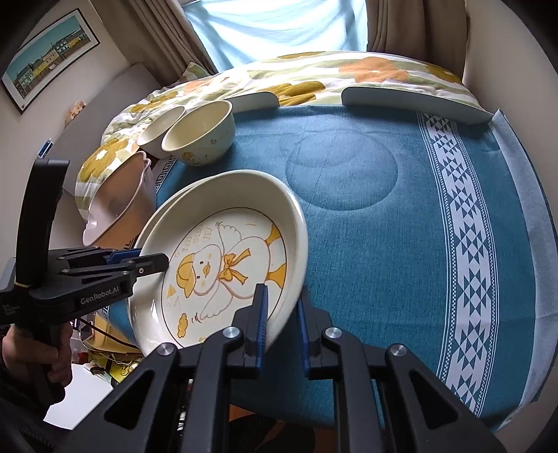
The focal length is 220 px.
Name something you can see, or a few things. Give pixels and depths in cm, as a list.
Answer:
- blue tablecloth (383, 226): 17.9 cm
- duck plate (223, 258): 15.9 cm
- floral duvet (314, 73): 66.9 cm

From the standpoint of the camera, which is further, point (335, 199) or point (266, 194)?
point (335, 199)

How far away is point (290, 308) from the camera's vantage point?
9.4cm

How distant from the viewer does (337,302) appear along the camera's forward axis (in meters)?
0.162

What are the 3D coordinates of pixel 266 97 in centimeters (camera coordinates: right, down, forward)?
(-2.1, -22.6, 29.0)

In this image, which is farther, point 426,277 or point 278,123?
point 278,123

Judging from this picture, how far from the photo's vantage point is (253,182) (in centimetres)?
15.4

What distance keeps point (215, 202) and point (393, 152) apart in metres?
0.205

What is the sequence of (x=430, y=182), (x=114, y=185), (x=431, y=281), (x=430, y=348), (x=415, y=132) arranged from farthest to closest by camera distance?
(x=114, y=185)
(x=415, y=132)
(x=430, y=182)
(x=431, y=281)
(x=430, y=348)

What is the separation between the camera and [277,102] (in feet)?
0.962

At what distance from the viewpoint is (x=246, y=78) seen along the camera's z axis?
2.555 feet

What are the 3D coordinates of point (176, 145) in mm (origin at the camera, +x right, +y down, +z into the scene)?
(-155, -139, 274)

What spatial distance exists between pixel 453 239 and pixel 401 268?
65mm

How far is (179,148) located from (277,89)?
2.066 ft

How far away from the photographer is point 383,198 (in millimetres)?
192

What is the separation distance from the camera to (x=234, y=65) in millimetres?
1148

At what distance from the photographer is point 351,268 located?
0.172 metres

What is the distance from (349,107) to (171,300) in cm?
32.6
